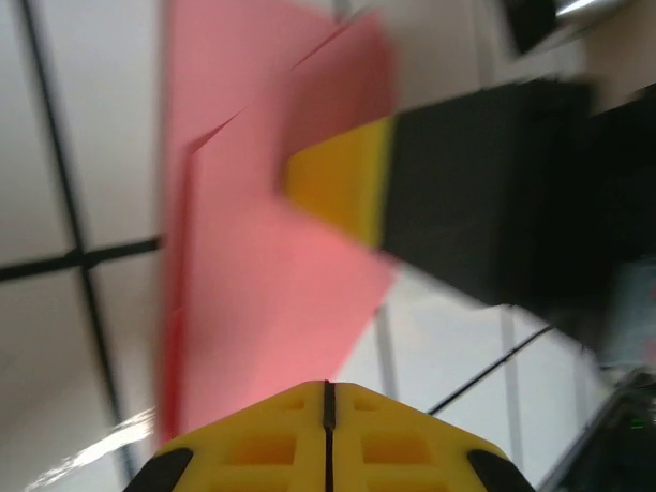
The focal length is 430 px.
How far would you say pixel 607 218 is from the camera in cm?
9.8

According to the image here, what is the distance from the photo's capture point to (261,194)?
0.134 metres

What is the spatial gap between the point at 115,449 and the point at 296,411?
0.205 ft

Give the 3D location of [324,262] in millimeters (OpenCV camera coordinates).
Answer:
(-1, 6, 151)

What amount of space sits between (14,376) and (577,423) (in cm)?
35.1

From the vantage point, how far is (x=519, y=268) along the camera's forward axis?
0.113 meters

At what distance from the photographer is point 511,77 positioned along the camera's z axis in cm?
23.8

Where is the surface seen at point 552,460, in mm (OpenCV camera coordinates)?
(152, 145, 285)

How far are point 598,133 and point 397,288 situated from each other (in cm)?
9.2

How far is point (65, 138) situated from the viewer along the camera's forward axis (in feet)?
0.326

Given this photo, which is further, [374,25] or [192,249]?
[374,25]

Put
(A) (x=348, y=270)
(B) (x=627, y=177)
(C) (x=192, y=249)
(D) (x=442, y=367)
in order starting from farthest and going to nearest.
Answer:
(D) (x=442, y=367) > (A) (x=348, y=270) > (C) (x=192, y=249) > (B) (x=627, y=177)

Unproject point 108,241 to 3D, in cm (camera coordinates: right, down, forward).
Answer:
(-5.5, -0.1, 10.6)

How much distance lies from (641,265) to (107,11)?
137 millimetres

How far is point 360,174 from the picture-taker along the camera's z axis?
0.362 feet

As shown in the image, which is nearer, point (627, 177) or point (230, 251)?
point (627, 177)

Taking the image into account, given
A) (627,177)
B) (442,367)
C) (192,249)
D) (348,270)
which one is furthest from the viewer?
(442,367)

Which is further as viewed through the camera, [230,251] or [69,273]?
[230,251]

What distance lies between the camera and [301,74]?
0.144 m

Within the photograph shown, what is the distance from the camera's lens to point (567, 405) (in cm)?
29.9

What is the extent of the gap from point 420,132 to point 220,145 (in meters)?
0.058

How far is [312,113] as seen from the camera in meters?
0.146

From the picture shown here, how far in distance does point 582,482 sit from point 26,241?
379 millimetres
